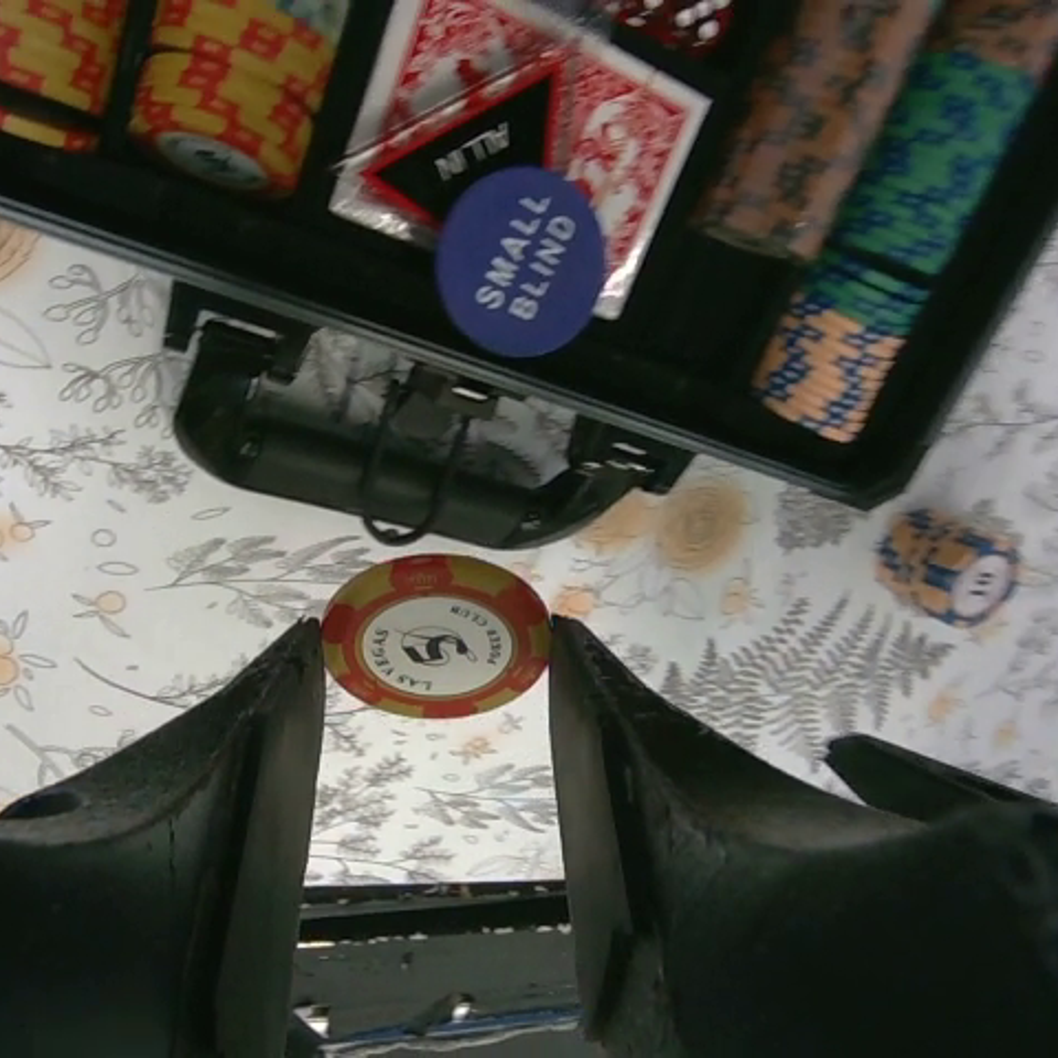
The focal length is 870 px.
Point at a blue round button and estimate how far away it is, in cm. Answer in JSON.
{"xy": [519, 265], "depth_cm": 22.3}
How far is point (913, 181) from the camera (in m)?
0.247
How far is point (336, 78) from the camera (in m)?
0.209
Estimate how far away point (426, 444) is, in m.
0.271
